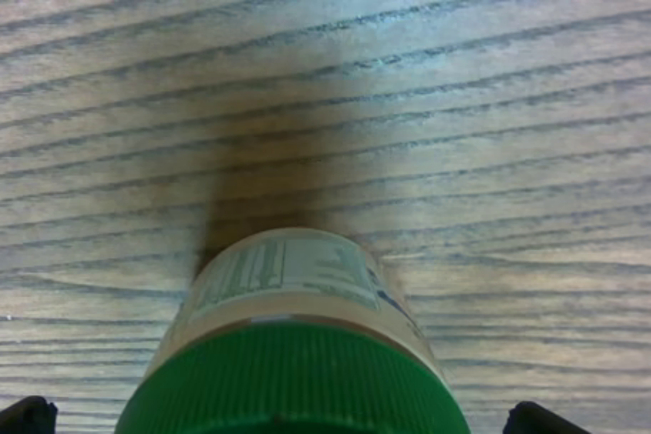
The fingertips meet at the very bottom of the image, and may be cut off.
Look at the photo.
Query: whats the distance gripper tips -> the green-lidded jar at (291,414)
[centimetres] A rough figure will do.
Result: 4
